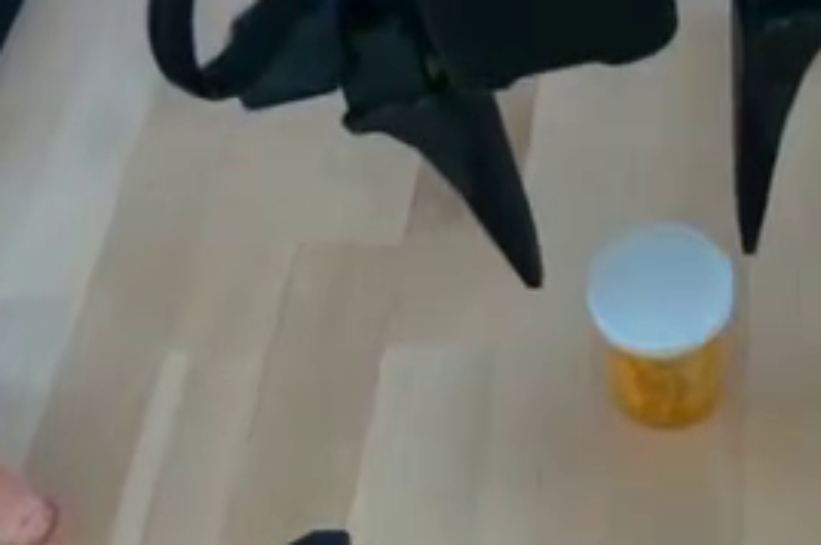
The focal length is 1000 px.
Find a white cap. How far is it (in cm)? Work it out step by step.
Pixel: (663, 270)
Edges: (589, 290), (733, 290)
Span in pixels = 733 − 589 = 144 px
Physical span ≈ 4.4 cm
Depth = focal length × physical span / span in pixels = 1000 × 4.4 / 144 = 30.6 cm
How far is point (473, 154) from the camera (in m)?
0.27
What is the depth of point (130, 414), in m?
0.40
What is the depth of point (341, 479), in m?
0.37
